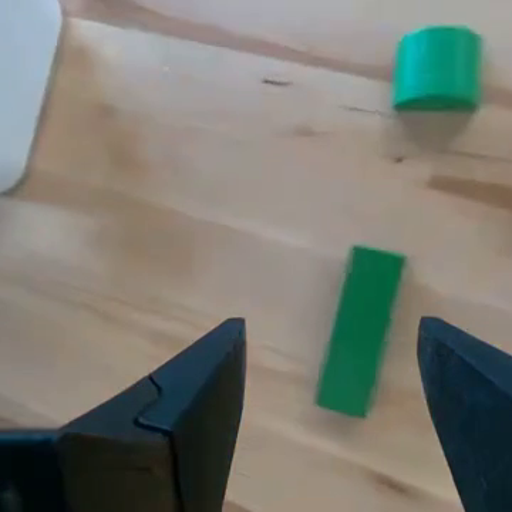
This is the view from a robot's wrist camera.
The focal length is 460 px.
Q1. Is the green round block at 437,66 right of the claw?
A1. Yes.

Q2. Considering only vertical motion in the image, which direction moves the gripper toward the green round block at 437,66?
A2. Up.

